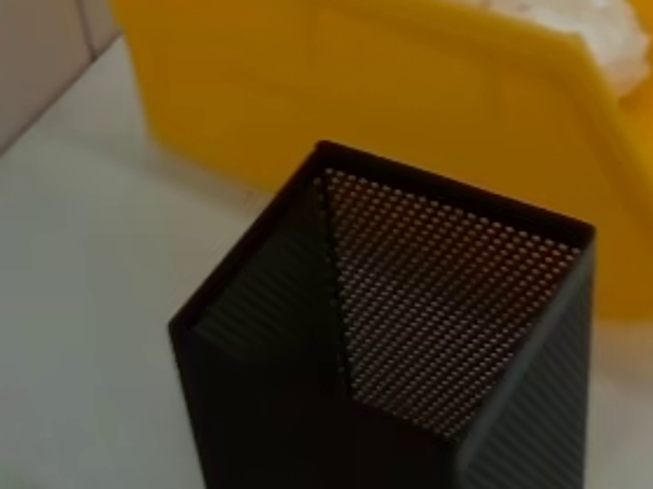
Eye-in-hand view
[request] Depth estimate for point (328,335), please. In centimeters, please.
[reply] Roughly 39.7 cm.
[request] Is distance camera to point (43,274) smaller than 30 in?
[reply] Yes.
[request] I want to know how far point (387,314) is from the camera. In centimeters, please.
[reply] Roughly 39.1 cm.
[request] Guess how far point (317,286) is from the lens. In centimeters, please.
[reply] Roughly 38.1 cm.
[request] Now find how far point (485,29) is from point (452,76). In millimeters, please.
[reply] Roughly 25 mm.
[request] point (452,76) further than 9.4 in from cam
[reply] Yes.
